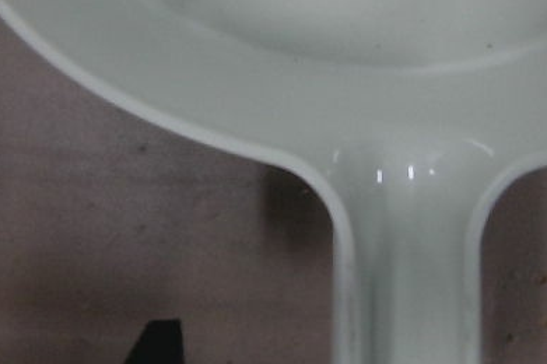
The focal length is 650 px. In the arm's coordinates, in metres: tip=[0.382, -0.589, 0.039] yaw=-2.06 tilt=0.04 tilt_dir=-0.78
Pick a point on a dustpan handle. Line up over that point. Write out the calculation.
Dustpan handle: pixel (410, 322)
Where the gripper would land: (378, 332)
Gap right in the image ≈ 0.005 m
Gap up in the image ≈ 0.014 m
Image right, in the arm's axes = (cos(yaw), sin(yaw)) = (cos(-2.06), sin(-2.06)) = (-0.470, -0.883)
Image up, in the arm's axes = (-sin(yaw), cos(yaw)) = (0.883, -0.470)
Move = gap right × image right + gap up × image up = 0.005 × (-0.470, -0.883) + 0.014 × (0.883, -0.470) = (0.010, -0.011) m
Target = tip + move = (0.382, -0.589) + (0.010, -0.011) = (0.392, -0.600) m
Distance to move = √(0.010² + (-0.011)²) = 0.015 m
Lined up to begin with (within 0.02 m)? 0.015 < 0.02, so yes
